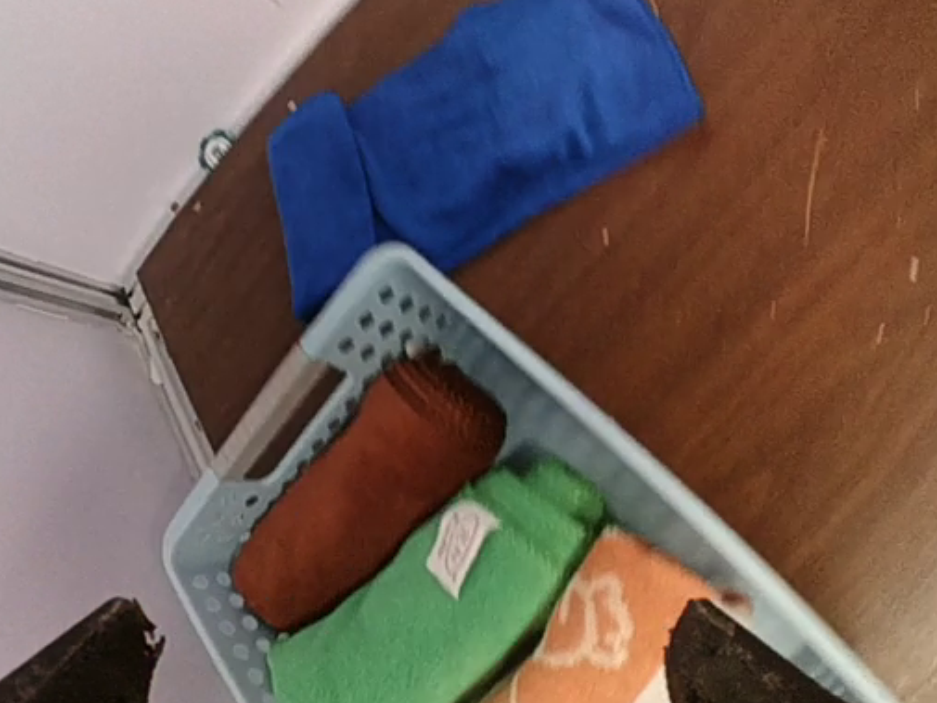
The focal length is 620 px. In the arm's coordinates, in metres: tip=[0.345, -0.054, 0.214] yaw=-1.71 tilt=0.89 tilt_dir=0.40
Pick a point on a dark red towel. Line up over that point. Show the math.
Dark red towel: pixel (423, 434)
Going straight down, the gripper lands at: (603, 574)
Gap right in the picture: about -0.079 m
Gap up in the picture: about 0.058 m
Picture right, in the arm's axes = (cos(yaw), sin(yaw)) = (cos(-1.71), sin(-1.71)) = (-0.139, -0.990)
Picture up, in the arm's axes = (-sin(yaw), cos(yaw)) = (0.990, -0.139)
Move = gap right * picture right + gap up * picture up = -0.079 * (-0.139, -0.990) + 0.058 * (0.990, -0.139) = (0.068, 0.070) m
Target = tip + move = (0.345, -0.054) + (0.068, 0.070) = (0.413, 0.016) m
Length of the move = sqrt(0.068^2 + 0.070^2) = 0.098 m
Already lined up (within 0.02 m)? 0.098 >= 0.02, so no
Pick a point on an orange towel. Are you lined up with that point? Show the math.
Orange towel: pixel (589, 692)
Going straight down, the gripper lands at: (603, 574)
Gap right in the picture: about -0.003 m
Gap up in the picture: about -0.042 m
Picture right, in the arm's axes = (cos(yaw), sin(yaw)) = (cos(-1.71), sin(-1.71)) = (-0.139, -0.990)
Picture up, in the arm's axes = (-sin(yaw), cos(yaw)) = (0.990, -0.139)
Move = gap right * picture right + gap up * picture up = -0.003 * (-0.139, -0.990) + (-0.042) * (0.990, -0.139) = (-0.041, 0.009) m
Target = tip + move = (0.345, -0.054) + (-0.041, 0.009) = (0.304, -0.045) m
Length of the move = sqrt((-0.041)^2 + 0.009^2) = 0.042 m
Lined up (within 0.02 m)? 0.042 >= 0.02, so no
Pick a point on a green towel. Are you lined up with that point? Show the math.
Green towel: pixel (373, 676)
Going straight down, the gripper lands at: (603, 574)
Gap right in the picture: about -0.097 m
Gap up in the picture: about -0.047 m
Picture right, in the arm's axes = (cos(yaw), sin(yaw)) = (cos(-1.71), sin(-1.71)) = (-0.139, -0.990)
Picture up, in the arm's axes = (-sin(yaw), cos(yaw)) = (0.990, -0.139)
Move = gap right * picture right + gap up * picture up = -0.097 * (-0.139, -0.990) + (-0.047) * (0.990, -0.139) = (-0.033, 0.103) m
Target = tip + move = (0.345, -0.054) + (-0.033, 0.103) = (0.312, 0.049) m
Length of the move = sqrt((-0.033)^2 + 0.103^2) = 0.108 m
Lined up (within 0.02 m)? 0.108 >= 0.02, so no
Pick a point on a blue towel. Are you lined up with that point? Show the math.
Blue towel: pixel (555, 82)
Going straight down, the gripper lands at: (603, 574)
Gap right in the picture: about -0.015 m
Gap up in the picture: about 0.241 m
Picture right, in the arm's axes = (cos(yaw), sin(yaw)) = (cos(-1.71), sin(-1.71)) = (-0.139, -0.990)
Picture up, in the arm's axes = (-sin(yaw), cos(yaw)) = (0.990, -0.139)
Move = gap right * picture right + gap up * picture up = -0.015 * (-0.139, -0.990) + 0.241 * (0.990, -0.139) = (0.241, -0.019) m
Target = tip + move = (0.345, -0.054) + (0.241, -0.019) = (0.586, -0.073) m
Length of the move = sqrt(0.241^2 + (-0.019)^2) = 0.242 m
Lined up (within 0.02 m)? 0.242 >= 0.02, so no
